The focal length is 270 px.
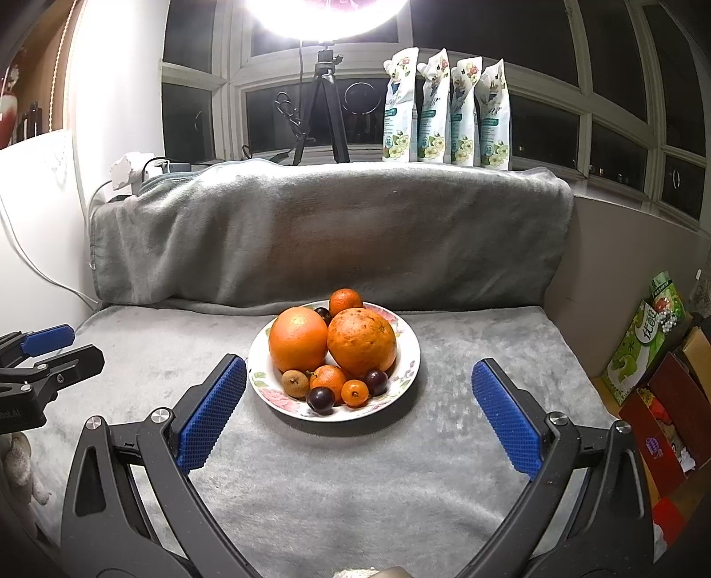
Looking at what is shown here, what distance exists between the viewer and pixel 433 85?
0.413 m

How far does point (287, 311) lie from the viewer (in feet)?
0.931

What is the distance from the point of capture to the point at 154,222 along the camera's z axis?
31.7cm

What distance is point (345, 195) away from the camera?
316mm

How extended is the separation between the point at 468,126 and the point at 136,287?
670 mm

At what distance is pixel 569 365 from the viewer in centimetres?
25.0

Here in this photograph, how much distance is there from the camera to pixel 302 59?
791 millimetres

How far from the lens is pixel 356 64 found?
2.638 ft

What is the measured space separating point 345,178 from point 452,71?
36.1cm

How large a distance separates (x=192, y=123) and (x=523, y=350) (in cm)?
115.8

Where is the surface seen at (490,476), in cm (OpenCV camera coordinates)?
(10.8, 15.9, 16.0)

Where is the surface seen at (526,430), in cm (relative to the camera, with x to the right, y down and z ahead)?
(5.3, 4.7, 6.4)

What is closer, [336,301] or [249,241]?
[336,301]

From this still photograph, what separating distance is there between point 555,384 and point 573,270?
0.221 meters

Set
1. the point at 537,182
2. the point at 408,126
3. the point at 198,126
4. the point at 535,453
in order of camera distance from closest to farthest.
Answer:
the point at 535,453, the point at 537,182, the point at 408,126, the point at 198,126

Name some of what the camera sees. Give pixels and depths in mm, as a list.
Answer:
- brown fruit (294,383): 235 mm
- blanket-covered backrest (329,230): 332 mm
- tripod (336,121): 359 mm
- floral white plate (411,355): 268 mm

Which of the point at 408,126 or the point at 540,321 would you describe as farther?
the point at 408,126

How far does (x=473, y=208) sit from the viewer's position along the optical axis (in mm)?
312
